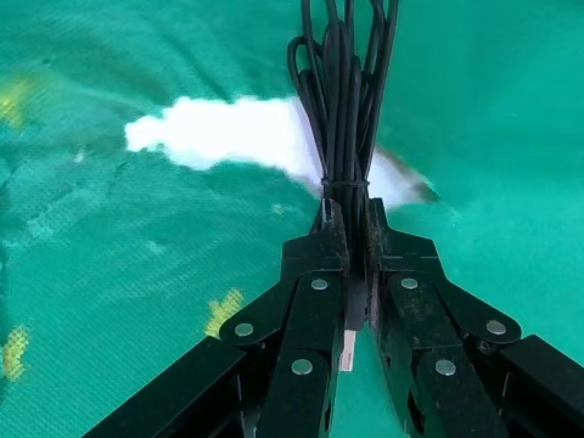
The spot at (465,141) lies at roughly 0.214 m from the camera.
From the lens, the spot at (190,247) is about 0.185 m away.
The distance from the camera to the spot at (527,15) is 0.223 m.
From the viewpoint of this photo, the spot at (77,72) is 0.176 m away.
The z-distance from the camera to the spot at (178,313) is 0.184 m.
